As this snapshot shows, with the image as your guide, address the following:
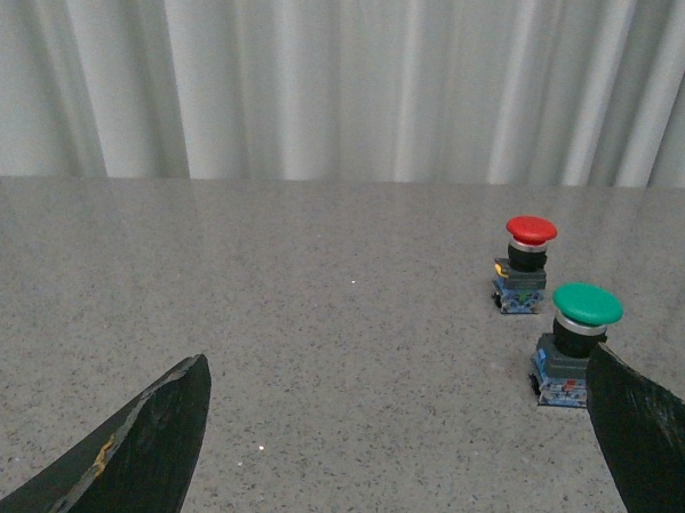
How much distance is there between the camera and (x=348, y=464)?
252 millimetres

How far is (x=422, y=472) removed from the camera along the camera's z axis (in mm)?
247

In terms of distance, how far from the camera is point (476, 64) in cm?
61.9

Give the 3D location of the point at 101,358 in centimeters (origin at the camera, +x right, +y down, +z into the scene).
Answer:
(-17.6, 7.4, 33.2)

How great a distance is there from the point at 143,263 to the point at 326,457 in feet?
0.973

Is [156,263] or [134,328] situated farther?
[156,263]

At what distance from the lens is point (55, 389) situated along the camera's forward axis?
0.997 ft

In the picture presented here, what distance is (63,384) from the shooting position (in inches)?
12.13

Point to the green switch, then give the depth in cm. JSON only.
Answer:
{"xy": [586, 309], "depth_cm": 25.7}

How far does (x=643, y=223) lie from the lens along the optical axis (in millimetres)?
552

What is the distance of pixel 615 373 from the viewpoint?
0.088 meters

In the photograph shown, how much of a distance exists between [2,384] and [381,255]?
0.329m

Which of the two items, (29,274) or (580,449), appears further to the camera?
(29,274)

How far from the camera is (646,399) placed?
0.080 meters

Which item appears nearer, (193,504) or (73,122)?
(193,504)

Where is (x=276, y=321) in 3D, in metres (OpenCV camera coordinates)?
(-0.054, 0.053, 0.371)

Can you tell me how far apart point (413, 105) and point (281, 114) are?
18.2cm

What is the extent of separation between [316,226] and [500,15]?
364mm
